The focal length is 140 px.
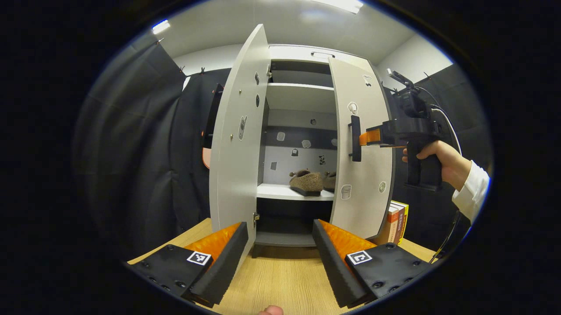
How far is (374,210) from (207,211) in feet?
4.047

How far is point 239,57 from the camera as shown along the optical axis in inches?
8.41

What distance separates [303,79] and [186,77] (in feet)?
4.249

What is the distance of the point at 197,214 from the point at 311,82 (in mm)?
1495

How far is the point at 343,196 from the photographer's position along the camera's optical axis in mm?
395

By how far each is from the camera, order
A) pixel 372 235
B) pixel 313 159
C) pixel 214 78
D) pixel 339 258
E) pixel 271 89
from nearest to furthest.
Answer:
pixel 339 258, pixel 372 235, pixel 271 89, pixel 313 159, pixel 214 78

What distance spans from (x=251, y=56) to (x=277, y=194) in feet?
1.611

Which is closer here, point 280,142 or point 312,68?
point 312,68

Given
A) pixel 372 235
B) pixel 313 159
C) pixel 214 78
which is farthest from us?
pixel 214 78

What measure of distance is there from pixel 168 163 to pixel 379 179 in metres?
1.395

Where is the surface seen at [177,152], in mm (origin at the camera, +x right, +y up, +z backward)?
(-886, 70, -973)

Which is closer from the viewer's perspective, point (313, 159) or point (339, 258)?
point (339, 258)

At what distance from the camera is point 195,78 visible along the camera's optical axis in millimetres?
1014

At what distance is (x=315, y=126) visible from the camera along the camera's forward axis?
73.7 cm

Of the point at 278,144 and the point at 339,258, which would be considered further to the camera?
the point at 278,144

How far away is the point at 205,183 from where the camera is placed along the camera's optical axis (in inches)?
40.93

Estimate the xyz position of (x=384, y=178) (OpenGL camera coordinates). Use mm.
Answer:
(371, -74, -397)

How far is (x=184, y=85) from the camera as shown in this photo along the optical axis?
97.6 cm

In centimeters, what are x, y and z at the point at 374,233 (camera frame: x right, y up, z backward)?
(37.7, -33.4, -39.3)

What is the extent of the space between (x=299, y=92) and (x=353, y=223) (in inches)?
25.07

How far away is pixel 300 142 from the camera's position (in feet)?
2.432

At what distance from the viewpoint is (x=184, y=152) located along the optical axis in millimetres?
1022

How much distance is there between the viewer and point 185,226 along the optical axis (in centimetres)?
101.3
